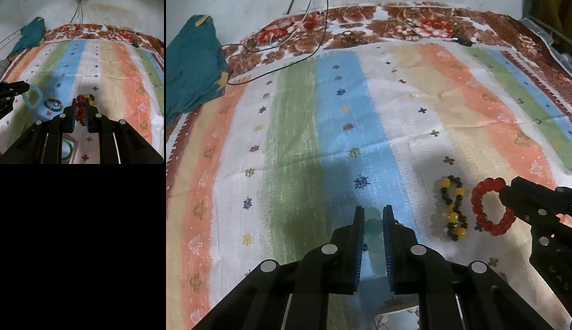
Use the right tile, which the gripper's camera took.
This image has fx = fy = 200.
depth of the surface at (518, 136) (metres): 0.324
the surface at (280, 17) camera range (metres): 0.628
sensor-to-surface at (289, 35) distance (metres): 0.625
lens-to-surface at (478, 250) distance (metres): 0.219
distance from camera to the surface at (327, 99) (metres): 0.403
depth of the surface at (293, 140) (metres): 0.343
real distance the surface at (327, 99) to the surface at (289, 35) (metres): 0.501
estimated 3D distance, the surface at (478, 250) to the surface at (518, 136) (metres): 0.263
